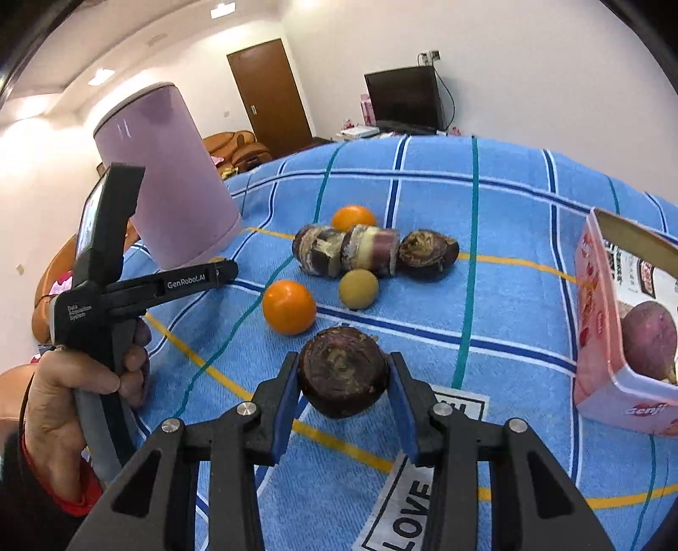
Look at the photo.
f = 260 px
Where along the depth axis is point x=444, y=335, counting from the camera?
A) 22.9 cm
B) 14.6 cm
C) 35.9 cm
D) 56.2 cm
B)
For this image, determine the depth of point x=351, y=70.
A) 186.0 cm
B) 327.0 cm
A)
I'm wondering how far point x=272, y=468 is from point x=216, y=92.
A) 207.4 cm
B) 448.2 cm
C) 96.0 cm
B)
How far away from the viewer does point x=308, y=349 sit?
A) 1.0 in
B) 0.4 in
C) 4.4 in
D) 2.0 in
C)
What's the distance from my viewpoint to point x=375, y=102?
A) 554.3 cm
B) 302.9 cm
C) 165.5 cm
C)
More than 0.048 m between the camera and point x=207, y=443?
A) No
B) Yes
B)
